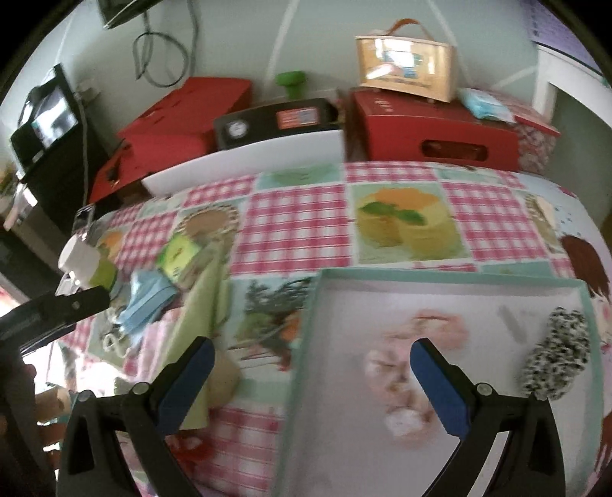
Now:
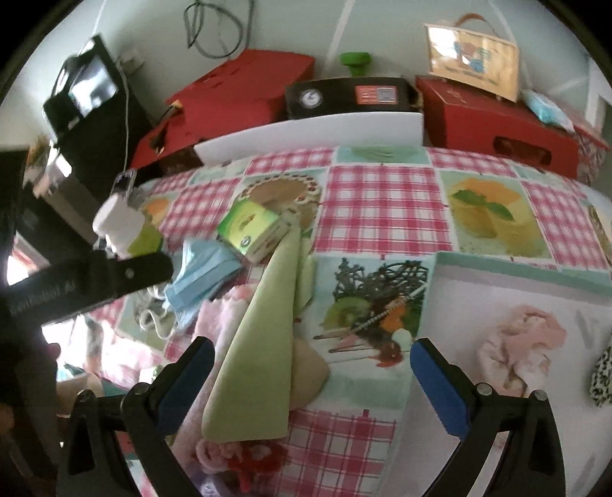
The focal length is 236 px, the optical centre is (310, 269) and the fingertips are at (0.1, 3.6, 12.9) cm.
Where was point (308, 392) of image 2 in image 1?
[224, 393]
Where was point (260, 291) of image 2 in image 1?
[184, 314]
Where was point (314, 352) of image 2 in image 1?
[228, 360]
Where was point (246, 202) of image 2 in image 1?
[179, 235]
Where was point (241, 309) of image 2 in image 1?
[172, 329]
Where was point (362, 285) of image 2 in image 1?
[267, 301]
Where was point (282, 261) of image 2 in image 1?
[201, 287]
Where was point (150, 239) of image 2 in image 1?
[106, 271]
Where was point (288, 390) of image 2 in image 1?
[206, 392]
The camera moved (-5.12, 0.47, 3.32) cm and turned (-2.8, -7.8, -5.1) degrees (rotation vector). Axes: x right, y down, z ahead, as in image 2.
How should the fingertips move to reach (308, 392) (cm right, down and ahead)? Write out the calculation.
Match in image 1: (224, 393)
Lens distortion: too large to triangulate
Depth ≈ 13.4 cm
Right of the camera ≈ -0.1 cm
Down from the camera ≈ 7.7 cm
Offset = (right, down, depth) - fingertips = (-0.1, 7.7, 13.4) - (0.1, 3.6, 12.9) = (-0.2, 4.1, 0.5) cm
If I closed now, would that point be between the fingertips? no
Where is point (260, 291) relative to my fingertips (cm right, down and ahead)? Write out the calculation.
Match in image 1: (184, 314)
Lens distortion: too large to triangulate
Depth ≈ 16.1 cm
Right of the camera = (x - centre x) * depth / focal length = (260 - 310) * 16.1 / 236 = -3.4 cm
Down from the camera = (y - centre y) * depth / focal length = (291 - 269) * 16.1 / 236 = 1.5 cm
Offset = (right, down, depth) - fingertips = (-3.4, 1.5, 16.1) - (0.1, 3.6, 12.9) = (-3.5, -2.1, 3.2) cm
If I closed now, would that point be between the fingertips? no
